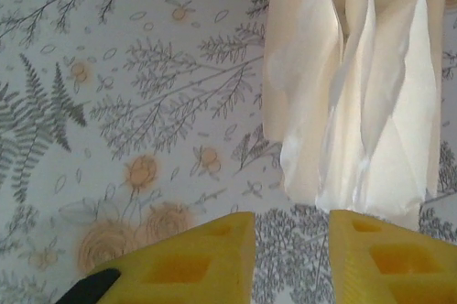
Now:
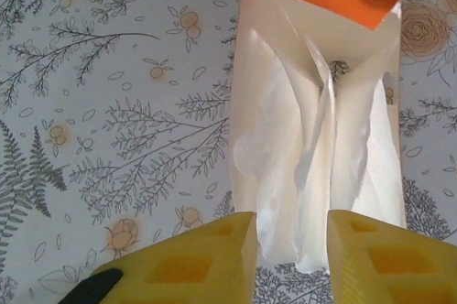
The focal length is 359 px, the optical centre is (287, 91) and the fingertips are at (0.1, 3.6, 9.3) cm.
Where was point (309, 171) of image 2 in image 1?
[342, 90]
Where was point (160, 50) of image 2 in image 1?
out of view
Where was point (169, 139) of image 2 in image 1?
[190, 80]
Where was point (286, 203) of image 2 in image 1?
[311, 133]
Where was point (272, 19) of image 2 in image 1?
out of view
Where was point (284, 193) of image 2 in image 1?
[310, 123]
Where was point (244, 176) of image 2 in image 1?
[276, 91]
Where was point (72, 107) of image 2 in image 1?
[94, 45]
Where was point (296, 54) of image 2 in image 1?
out of view
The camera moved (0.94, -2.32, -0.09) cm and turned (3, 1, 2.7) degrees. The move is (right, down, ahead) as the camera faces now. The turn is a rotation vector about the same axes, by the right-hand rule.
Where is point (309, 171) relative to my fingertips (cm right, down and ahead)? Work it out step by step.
In image 1: (342, 90)
Lens distortion: small
With the camera's turn undone = (342, 90) rotated by (-3, -1, -2.7) degrees = (336, 106)
Disparity in y = 106 − 171 = -65 px
Pixels from centre = 106 − 91 = 15 px
Depth = (focal length × move down − pixels from centre × move ahead) / disparity = (359 × (-2.32) − 15 × (-0.09)) / (-65) = (-832.88 − (-1.35)) / (-65) = -831.53 / (-65) = 12.8 cm
Right of the camera = (x − centre x) × depth / focal length = (309 − 287) × 12.8 / 359 = 0.8 cm
Down from the camera = (y − centre y) × depth / focal length = (171 − 91) × 12.8 / 359 = 2.9 cm
Offset = (right, down, depth) − fingertips = (0.8, 2.9, 12.8) − (0.1, 3.6, 9.3) = (0.7, -0.7, 3.5) cm
Between the fingers? no
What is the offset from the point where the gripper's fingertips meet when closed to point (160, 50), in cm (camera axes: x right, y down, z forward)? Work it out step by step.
In image 1: out of view, so can't triangulate
Depth by eye ≈ 24.7 cm
Right of the camera = (x − centre x) × depth / focal length = (160 − 287) × 24.7 / 359 = -8.7 cm
Down from the camera = (y − centre y) × depth / focal length = (50 − 91) × 24.7 / 359 = -2.8 cm
Offset = (right, down, depth) − fingertips = (-8.7, -2.8, 24.7) − (0.1, 3.6, 9.3) = (-8.8, -6.4, 15.4) cm
Between the fingers? no
